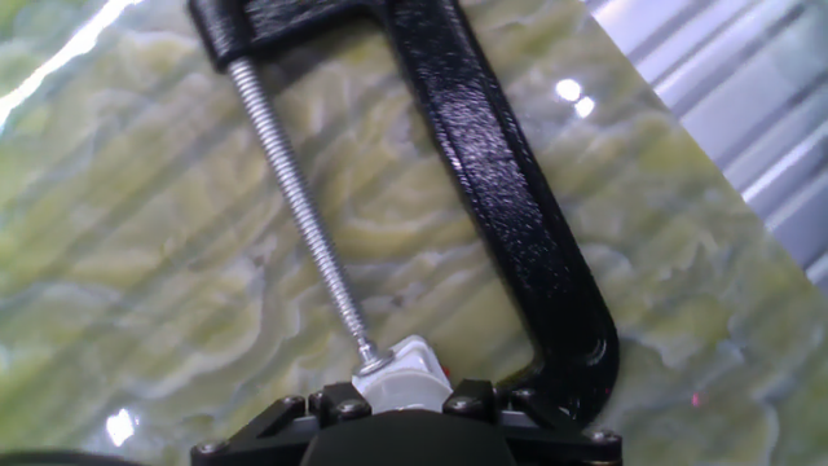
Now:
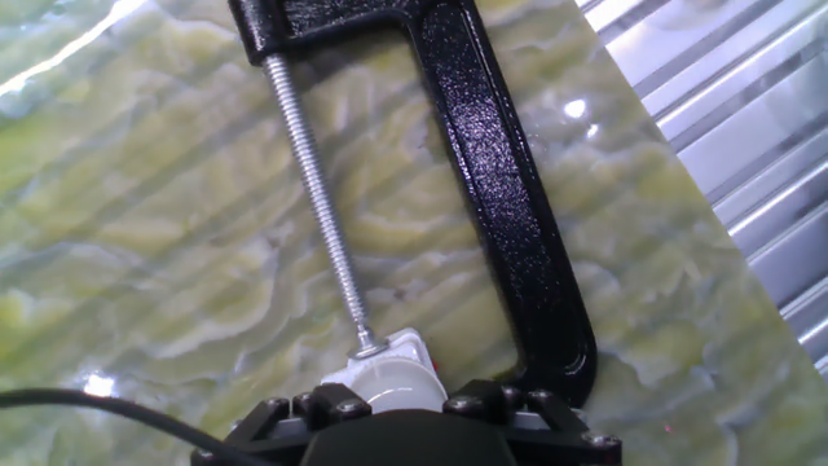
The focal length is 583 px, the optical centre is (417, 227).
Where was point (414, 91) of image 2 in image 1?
[393, 82]
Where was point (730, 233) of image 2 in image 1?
[744, 198]
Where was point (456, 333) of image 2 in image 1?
[464, 335]
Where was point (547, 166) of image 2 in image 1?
[543, 147]
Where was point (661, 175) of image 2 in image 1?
[664, 144]
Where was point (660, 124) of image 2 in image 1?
[658, 92]
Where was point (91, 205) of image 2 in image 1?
[59, 241]
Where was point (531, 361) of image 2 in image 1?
[548, 356]
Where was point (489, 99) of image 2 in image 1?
[473, 81]
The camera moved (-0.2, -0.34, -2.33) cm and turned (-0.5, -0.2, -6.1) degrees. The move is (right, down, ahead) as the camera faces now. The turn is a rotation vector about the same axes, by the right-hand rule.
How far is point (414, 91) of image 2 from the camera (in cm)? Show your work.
In image 1: (393, 82)
Lens distortion: small
With the camera's turn undone = (393, 82) rotated by (0.5, 0.2, 6.1) degrees = (411, 75)
Shift in y = 75 - 91 = -16 px
Pixels from centre = 75 - 227 = -152 px
Depth = (focal length × move down - pixels from centre × move ahead) / shift = (583 × (-0.34) - (-152) × (-2.33)) / (-16) = (-198.22 - 354.16) / (-16) = -552.38 / (-16) = 34.5 cm
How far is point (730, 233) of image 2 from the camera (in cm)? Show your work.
In image 1: (744, 198)
Lens distortion: small
With the camera's turn undone = (744, 198) rotated by (0.5, 0.2, 6.1) degrees = (748, 228)
Shift in x = 748 - 730 = 18 px
Pixels from centre = 748 - 417 = 331 px
Depth = (focal length × move right - pixels from centre × move ahead) / shift = (583 × (-0.2) - 331 × (-2.33)) / 18 = (-116.6 - (-771.23)) / 18 = 654.63 / 18 = 36.4 cm
